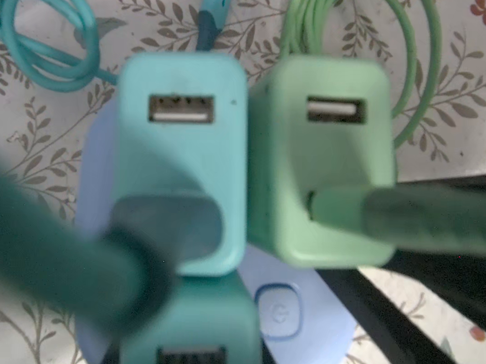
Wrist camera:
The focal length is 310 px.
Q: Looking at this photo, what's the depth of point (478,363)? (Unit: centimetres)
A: Around 17.0 centimetres
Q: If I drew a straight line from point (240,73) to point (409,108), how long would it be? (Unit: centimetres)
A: Around 12.8 centimetres
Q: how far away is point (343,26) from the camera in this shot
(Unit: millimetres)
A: Around 152 millimetres
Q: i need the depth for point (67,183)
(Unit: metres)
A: Around 0.119 metres
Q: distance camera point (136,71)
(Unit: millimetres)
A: Around 56 millimetres
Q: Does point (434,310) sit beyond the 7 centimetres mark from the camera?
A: Yep
